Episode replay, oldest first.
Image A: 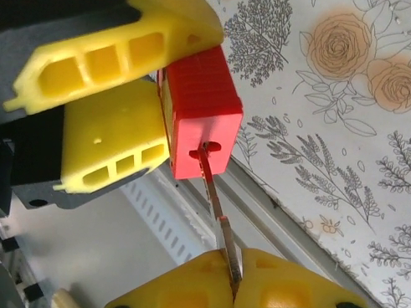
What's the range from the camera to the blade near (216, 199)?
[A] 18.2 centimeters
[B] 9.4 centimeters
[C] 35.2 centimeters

B

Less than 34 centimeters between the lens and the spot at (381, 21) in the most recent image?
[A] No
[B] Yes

B

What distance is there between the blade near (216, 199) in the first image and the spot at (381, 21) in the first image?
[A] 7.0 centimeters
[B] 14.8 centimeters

B

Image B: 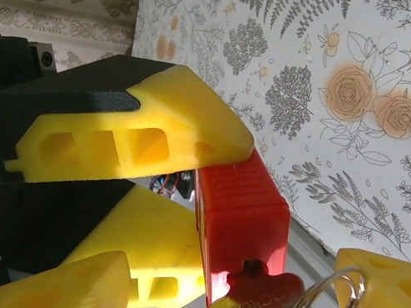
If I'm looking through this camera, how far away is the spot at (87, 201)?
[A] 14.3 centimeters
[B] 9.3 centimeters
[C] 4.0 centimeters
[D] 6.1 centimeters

A

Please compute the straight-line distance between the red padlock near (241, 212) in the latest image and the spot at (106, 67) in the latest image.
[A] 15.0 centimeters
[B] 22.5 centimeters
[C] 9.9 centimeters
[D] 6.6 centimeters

D

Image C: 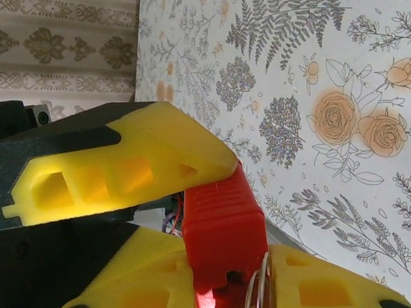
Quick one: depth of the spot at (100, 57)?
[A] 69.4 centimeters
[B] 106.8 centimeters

A

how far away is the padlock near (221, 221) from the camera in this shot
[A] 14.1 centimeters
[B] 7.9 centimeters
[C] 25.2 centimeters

B

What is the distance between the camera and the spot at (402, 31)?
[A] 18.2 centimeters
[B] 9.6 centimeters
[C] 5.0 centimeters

A

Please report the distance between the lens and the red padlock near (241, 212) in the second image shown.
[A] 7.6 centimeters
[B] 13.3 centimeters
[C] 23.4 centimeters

A

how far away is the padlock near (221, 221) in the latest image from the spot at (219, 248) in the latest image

0.7 centimeters

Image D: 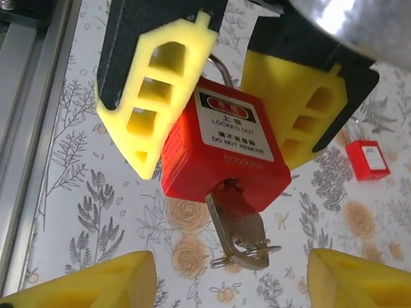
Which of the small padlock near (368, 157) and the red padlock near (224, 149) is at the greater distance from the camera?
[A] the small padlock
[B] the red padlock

A

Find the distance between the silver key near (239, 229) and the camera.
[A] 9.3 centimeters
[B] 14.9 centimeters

A

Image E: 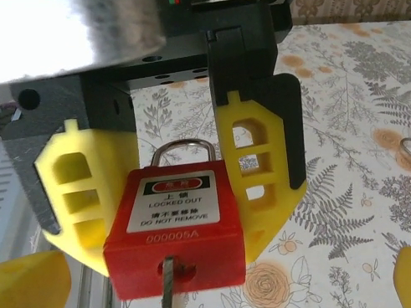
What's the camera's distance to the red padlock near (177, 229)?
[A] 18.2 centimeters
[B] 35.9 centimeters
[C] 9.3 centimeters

C

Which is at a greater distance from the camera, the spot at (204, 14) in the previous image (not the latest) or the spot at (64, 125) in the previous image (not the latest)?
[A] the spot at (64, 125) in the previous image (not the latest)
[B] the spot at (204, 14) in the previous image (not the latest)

A

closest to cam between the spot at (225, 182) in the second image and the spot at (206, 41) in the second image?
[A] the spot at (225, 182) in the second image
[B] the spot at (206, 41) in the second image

A

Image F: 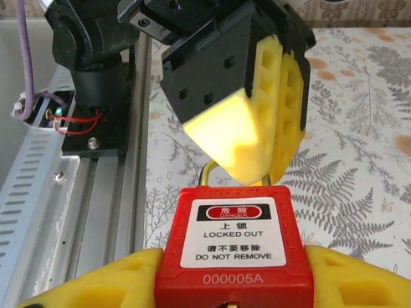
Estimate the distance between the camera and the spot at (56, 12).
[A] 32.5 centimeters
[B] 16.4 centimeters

A

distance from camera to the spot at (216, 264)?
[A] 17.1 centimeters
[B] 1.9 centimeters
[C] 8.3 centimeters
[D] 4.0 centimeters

C

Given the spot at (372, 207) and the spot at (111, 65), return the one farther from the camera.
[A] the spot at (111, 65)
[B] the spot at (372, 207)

A

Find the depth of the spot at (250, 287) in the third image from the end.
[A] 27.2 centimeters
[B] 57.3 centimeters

A

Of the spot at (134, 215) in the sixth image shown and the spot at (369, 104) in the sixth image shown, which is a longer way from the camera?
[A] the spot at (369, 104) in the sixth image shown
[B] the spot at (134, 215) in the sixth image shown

A

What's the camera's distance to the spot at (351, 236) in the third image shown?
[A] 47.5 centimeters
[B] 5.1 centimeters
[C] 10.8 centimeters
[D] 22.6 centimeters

D

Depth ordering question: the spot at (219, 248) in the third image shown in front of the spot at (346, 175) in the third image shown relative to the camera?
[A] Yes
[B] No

A

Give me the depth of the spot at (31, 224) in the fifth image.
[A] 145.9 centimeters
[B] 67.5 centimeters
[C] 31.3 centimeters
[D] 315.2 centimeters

C

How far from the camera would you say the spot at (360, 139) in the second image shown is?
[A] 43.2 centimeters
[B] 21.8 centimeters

B

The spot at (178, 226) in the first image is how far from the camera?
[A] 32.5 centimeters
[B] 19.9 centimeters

A

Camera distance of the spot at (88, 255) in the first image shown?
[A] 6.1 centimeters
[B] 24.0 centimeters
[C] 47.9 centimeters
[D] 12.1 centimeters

C

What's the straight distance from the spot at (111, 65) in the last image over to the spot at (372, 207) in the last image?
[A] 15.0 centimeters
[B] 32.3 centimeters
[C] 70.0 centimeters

B

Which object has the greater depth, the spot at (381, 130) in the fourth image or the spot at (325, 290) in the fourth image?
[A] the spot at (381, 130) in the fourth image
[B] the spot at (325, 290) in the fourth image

A

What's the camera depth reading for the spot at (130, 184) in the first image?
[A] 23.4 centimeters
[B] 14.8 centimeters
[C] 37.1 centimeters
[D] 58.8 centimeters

C

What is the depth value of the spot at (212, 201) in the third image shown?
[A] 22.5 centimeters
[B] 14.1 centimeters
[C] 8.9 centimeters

C

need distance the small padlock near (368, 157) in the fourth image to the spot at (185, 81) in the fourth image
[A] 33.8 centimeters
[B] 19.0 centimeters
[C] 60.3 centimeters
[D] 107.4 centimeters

A

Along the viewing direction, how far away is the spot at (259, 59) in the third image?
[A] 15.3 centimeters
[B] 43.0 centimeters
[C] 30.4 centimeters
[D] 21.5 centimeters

C

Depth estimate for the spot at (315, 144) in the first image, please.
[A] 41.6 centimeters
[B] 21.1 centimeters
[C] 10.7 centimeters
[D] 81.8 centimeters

B

